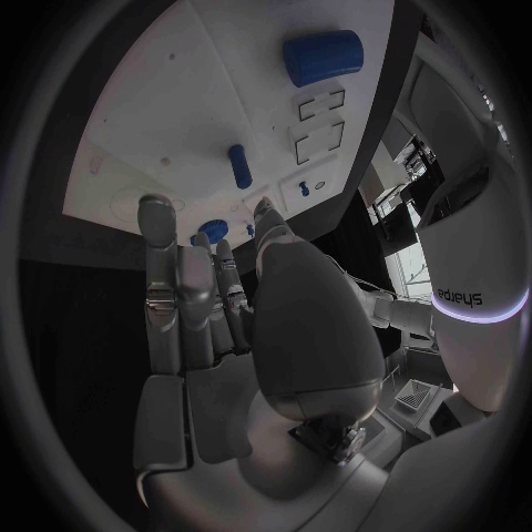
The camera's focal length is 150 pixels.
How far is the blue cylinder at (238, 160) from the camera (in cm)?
14.0
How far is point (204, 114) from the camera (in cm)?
9.4
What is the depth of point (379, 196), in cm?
117.7
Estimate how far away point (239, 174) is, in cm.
13.2
